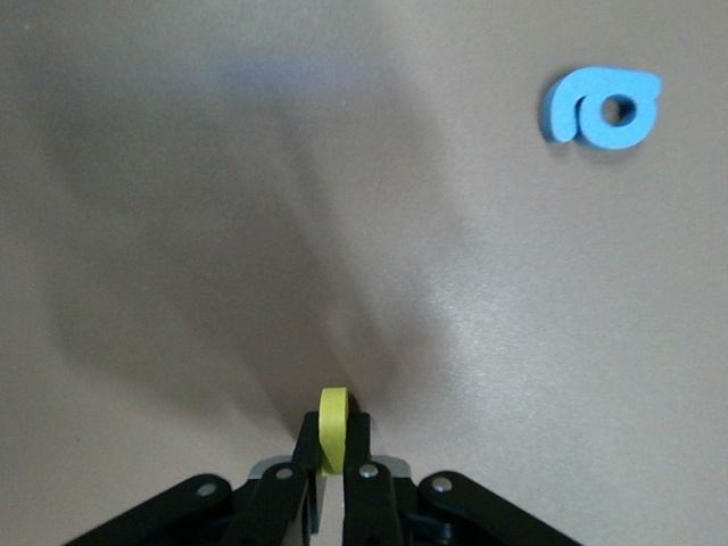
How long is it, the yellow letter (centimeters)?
2.9
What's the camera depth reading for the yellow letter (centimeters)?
14.2
